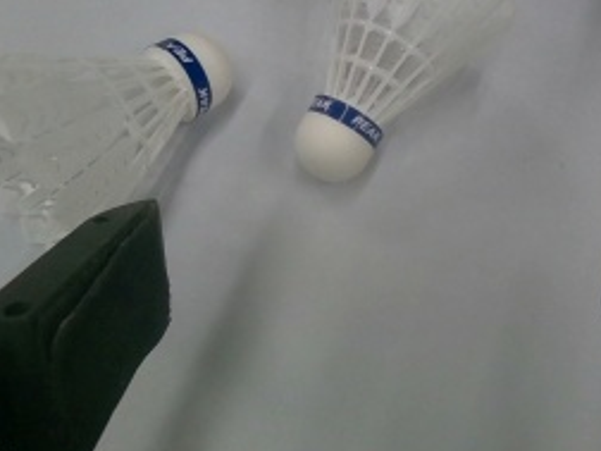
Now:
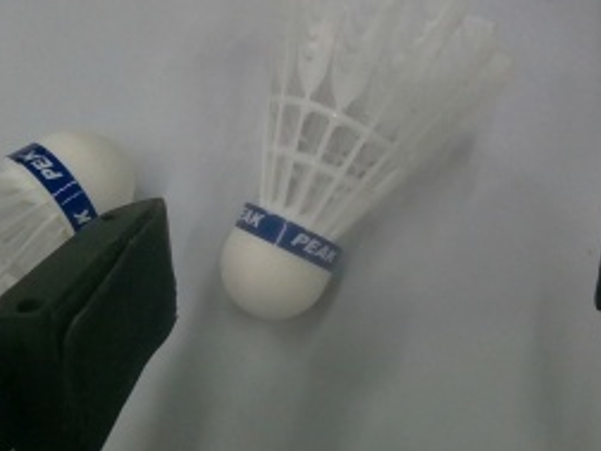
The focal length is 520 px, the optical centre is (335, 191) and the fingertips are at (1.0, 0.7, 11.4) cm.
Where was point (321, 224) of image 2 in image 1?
[372, 112]
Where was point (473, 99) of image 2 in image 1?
[487, 32]
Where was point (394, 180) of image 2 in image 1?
[426, 86]
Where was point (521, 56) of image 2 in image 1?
[523, 12]
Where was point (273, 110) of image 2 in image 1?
[342, 29]
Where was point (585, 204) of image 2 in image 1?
[564, 134]
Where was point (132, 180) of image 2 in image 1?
[232, 76]
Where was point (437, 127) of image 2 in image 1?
[459, 51]
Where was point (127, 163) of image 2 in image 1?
[229, 63]
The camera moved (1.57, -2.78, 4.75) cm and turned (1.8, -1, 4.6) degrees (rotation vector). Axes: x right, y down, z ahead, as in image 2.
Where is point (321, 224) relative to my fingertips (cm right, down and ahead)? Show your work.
Same point in image 1: (372, 112)
Lens distortion: small
With the camera's turn undone = (372, 112) rotated by (-1.8, 1, -4.6) degrees = (375, 125)
Parallax in y = 125 - 224 = -99 px
Pixels from centre = 125 - 191 = -66 px
Depth = (focal length * move down - pixels from centre * move ahead) / parallax = (520 * (-2.78) - (-66) * 4.75) / (-99) = (-1445.6 - (-313.5)) / (-99) = -1132.1 / (-99) = 11.4 cm
Right of the camera = (x - centre x) * depth / focal length = (321 - 335) * 11.4 / 520 = -0.3 cm
Down from the camera = (y - centre y) * depth / focal length = (224 - 191) * 11.4 / 520 = 0.7 cm
From the fingertips = (right, down, depth) - fingertips = (-0.3, 0.7, 11.4) - (1.0, 0.7, 11.4) = (-1.3, 0.0, 0.0) cm
Between the fingers? yes
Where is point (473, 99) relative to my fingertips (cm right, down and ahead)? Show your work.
Same point in image 1: (487, 32)
Lens distortion: small
With the camera's turn undone = (487, 32) rotated by (-1.8, 1, -4.6) degrees = (483, 37)
Parallax in y = 37 - 99 = -62 px
Pixels from centre = 37 - 191 = -154 px
Depth = (focal length * move down - pixels from centre * move ahead) / parallax = (520 * (-2.78) - (-154) * 4.75) / (-62) = (-1445.6 - (-731.5)) / (-62) = -714.1 / (-62) = 11.5 cm
Right of the camera = (x - centre x) * depth / focal length = (473 - 335) * 11.5 / 520 = 3.1 cm
Down from the camera = (y - centre y) * depth / focal length = (99 - 191) * 11.5 / 520 = -2.0 cm
From the fingertips = (right, down, depth) - fingertips = (3.1, -2.0, 11.5) - (1.0, 0.7, 11.4) = (2.1, -2.7, 0.1) cm
Between the fingers? no
